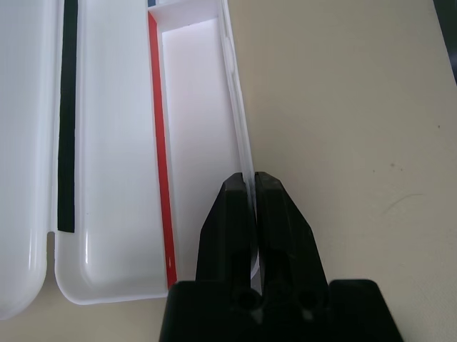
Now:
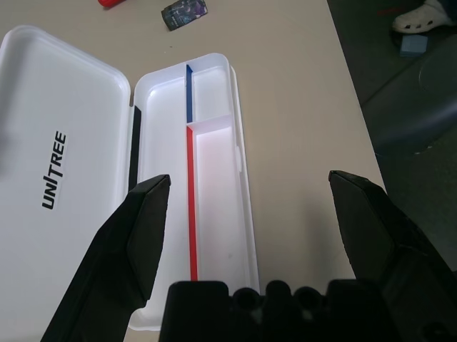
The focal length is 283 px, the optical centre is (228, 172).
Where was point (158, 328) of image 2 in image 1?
[112, 302]
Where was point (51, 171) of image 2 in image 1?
out of view
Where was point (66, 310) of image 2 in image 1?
on the gripper
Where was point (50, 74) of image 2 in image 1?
out of view
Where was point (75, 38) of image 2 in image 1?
out of view
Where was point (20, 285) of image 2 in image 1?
out of view
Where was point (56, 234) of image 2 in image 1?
out of view
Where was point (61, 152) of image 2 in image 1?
out of view
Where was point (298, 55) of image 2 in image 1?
out of view
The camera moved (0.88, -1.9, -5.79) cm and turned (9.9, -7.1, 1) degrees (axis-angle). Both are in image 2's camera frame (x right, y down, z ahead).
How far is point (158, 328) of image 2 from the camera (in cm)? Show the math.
In image 1: (112, 302)
Lens distortion: small
Corrected for the turn = (112, 302) rotated by (-9.9, 7.1, -1) degrees = (145, 361)
Shift in y = 361 - 328 = 33 px
Pixels from centre = 361 - 172 = 189 px
Depth = (focal length * move down - pixels from centre * move ahead) / shift = (283 * (-1.9) - 189 * (-5.79)) / 33 = (-537.7 - (-1094.31)) / 33 = 556.61 / 33 = 16.9 cm
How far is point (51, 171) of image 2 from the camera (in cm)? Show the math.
In image 1: out of view, so can't triangulate
Depth ~ 18.0 cm
